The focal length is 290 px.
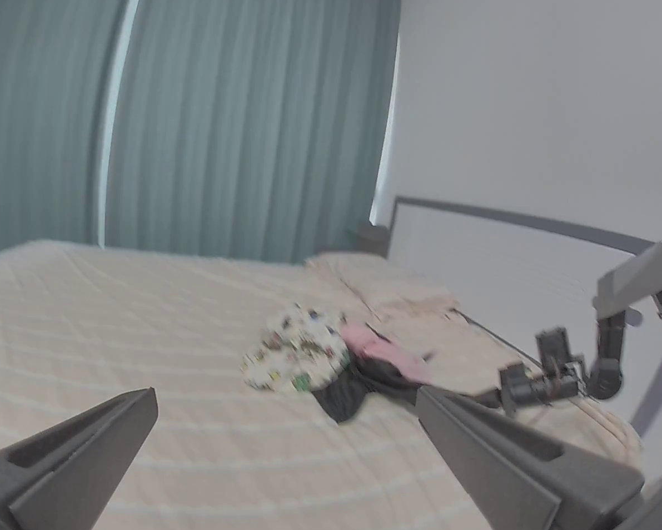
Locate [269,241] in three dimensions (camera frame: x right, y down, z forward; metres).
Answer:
(-0.399, -0.151, 1.839)

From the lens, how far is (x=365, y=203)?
2.012 meters

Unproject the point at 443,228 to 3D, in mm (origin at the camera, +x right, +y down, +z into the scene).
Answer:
(515, -160, 1292)

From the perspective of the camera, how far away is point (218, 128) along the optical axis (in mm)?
1528

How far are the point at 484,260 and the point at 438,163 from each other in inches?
23.08

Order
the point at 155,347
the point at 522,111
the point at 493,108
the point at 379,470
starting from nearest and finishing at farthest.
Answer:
the point at 379,470 < the point at 155,347 < the point at 522,111 < the point at 493,108

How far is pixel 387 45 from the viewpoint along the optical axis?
1695 mm

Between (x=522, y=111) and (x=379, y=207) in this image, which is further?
(x=379, y=207)

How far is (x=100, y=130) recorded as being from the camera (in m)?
1.273

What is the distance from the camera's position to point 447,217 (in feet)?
4.163

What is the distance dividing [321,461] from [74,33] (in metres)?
2.424

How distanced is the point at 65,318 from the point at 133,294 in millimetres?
256

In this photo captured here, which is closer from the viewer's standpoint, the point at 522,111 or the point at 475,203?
the point at 522,111

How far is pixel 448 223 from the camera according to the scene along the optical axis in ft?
4.133

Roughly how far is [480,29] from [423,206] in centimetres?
90.9

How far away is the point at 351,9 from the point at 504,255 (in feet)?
6.027

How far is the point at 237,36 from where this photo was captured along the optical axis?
4.579ft

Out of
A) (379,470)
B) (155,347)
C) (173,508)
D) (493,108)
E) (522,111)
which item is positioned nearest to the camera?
(173,508)

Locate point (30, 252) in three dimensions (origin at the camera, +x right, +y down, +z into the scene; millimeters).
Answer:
(-1346, -42, 878)

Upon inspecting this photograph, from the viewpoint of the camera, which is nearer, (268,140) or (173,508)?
(173,508)

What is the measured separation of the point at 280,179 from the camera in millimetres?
1746

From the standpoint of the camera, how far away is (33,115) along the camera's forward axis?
1.075 meters

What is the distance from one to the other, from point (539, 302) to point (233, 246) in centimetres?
160.8
